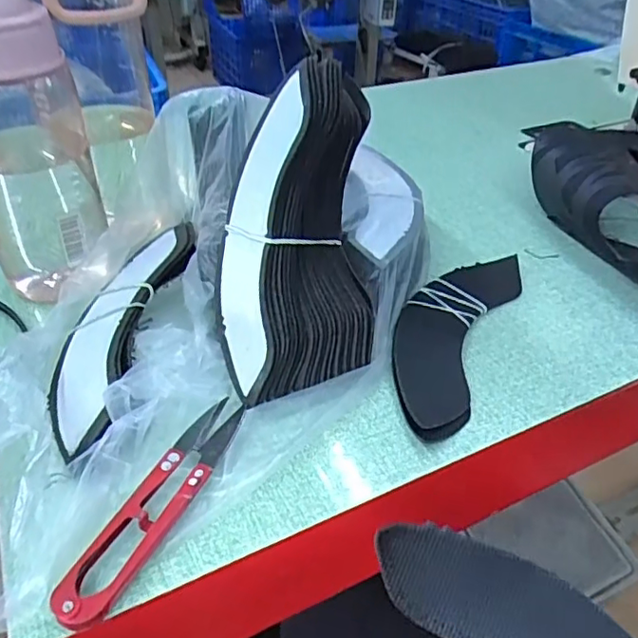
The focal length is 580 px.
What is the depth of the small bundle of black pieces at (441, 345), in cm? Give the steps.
Endpoints: (500, 258), (425, 442)
True size ≈ 12.0 cm
Apparent size = sqrt((500 - 425)^2 + (442 - 258)^2) = 199 px
Depth = focal length * true size / apparent size = 580 * 12.0 / 199 = 35.0 cm
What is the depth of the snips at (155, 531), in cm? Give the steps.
Endpoints: (226, 400), (58, 621)
True size ≈ 12.1 cm
Apparent size = sqrt((226 - 58)^2 + (621 - 400)^2) = 278 px
Depth = focal length * true size / apparent size = 580 * 12.1 / 278 = 25.2 cm
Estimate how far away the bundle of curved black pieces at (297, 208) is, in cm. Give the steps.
Endpoints: (300, 63), (306, 389)
True size ≈ 17.5 cm
Apparent size = sqrt((306 - 300)^2 + (389 - 63)^2) = 326 px
Depth = focal length * true size / apparent size = 580 * 17.5 / 326 = 31.1 cm
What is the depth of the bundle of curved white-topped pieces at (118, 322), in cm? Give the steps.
Endpoints: (183, 221), (68, 463)
True size ≈ 15.2 cm
Apparent size = sqrt((183 - 68)^2 + (463 - 221)^2) = 268 px
Depth = focal length * true size / apparent size = 580 * 15.2 / 268 = 32.9 cm
